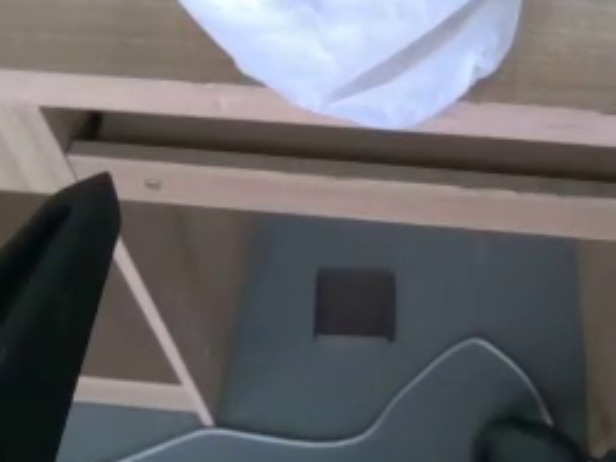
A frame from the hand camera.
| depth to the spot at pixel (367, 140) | 0.551 meters |
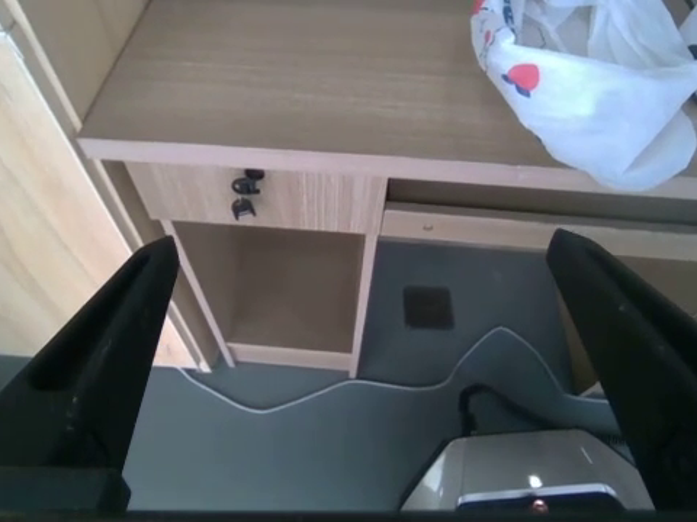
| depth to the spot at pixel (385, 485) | 0.972 meters |
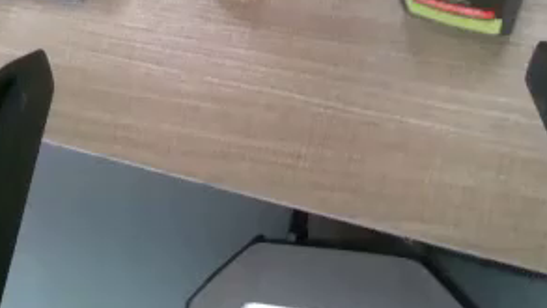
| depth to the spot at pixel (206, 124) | 0.396 meters |
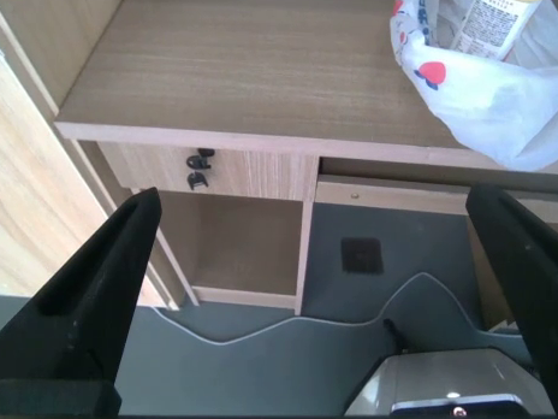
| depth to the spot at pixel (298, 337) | 1.046 meters |
